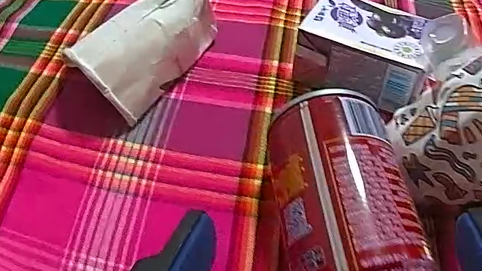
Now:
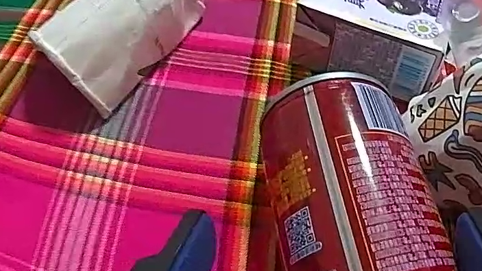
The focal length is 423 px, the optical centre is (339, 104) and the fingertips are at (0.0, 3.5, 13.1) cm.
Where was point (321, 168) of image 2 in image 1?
[312, 167]
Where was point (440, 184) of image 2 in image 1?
[420, 182]
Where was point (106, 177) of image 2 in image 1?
[133, 175]
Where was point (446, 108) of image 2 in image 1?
[424, 117]
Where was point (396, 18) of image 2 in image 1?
[384, 41]
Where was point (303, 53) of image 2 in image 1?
[304, 72]
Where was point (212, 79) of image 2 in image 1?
[224, 94]
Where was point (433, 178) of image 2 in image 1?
[415, 176]
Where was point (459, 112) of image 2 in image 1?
[436, 120]
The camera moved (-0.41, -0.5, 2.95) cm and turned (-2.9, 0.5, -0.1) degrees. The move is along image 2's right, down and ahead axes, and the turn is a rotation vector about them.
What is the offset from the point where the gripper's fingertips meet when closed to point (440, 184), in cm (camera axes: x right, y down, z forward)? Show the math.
Match in image 1: (420, 182)
Lens distortion: small
With the camera's turn undone = (420, 182) rotated by (2.9, -0.5, 0.1) degrees = (415, 160)
Parallax in x = 415 - 440 = -25 px
Pixels from centre = 415 - 339 = 76 px
Depth = (focal length * move right - pixels from centre * move ahead) / parallax = (423 * (-0.41) - 76 * 2.95) / (-25) = (-173.43 - 224.2) / (-25) = -397.63 / (-25) = 15.9 cm
Right of the camera = (x - centre x) * depth / focal length = (440 - 339) * 15.9 / 423 = 3.8 cm
Down from the camera = (y - centre y) * depth / focal length = (184 - 104) * 15.9 / 423 = 3.0 cm
Offset = (right, down, depth) - fingertips = (3.8, 3.0, 15.9) - (0.0, 3.5, 13.1) = (3.8, -0.5, 2.8) cm
Between the fingers? no
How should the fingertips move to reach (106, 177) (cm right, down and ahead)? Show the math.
Match in image 1: (133, 175)
Lens distortion: too large to triangulate
Estimated depth ≈ 14.8 cm
Right of the camera ≈ -9.2 cm
Down from the camera ≈ 2.9 cm
Offset = (right, down, depth) - fingertips = (-9.2, 2.9, 14.8) - (0.0, 3.5, 13.1) = (-9.2, -0.6, 1.7) cm
Between the fingers? no
